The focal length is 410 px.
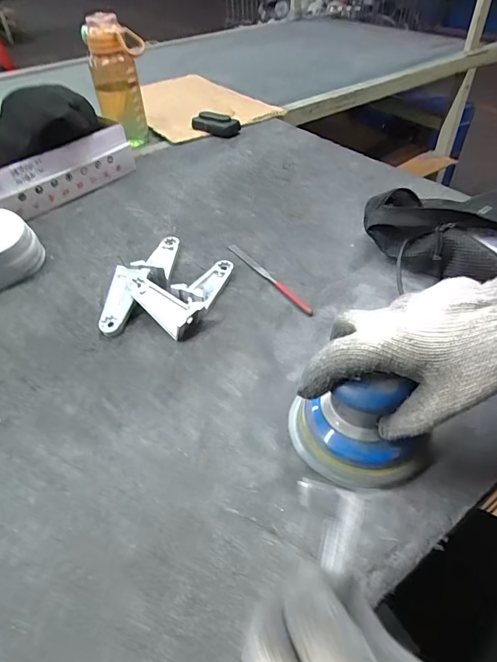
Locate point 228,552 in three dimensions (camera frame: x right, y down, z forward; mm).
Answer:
(-15, 165, 306)

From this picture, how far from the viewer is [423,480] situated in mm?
337

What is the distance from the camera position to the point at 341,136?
1451mm

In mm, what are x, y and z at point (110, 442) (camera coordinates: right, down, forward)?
(-125, 101, 375)

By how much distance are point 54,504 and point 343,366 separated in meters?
0.256

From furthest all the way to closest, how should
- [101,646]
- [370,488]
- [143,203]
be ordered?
[143,203] → [370,488] → [101,646]

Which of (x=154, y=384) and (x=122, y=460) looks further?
(x=154, y=384)

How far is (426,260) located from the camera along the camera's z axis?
1.677 ft

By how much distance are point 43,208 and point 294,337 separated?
0.480 meters

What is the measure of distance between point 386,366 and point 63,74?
157.1 cm

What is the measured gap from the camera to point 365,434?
1.081 feet

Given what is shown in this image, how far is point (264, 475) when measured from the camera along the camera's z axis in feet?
1.143

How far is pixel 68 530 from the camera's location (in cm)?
31.9

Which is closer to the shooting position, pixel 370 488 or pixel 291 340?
pixel 370 488

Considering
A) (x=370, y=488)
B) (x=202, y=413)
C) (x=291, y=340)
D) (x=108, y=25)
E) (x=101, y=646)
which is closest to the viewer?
(x=101, y=646)

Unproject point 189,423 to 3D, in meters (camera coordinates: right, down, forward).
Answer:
(-0.055, 0.087, 0.386)

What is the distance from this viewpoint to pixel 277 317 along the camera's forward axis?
483mm

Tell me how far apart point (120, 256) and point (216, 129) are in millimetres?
455

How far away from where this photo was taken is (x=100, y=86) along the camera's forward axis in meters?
0.837

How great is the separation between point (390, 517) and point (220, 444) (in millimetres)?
151

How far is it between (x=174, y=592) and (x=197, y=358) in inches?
8.51

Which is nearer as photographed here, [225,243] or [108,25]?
[225,243]

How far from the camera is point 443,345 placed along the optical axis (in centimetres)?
27.3
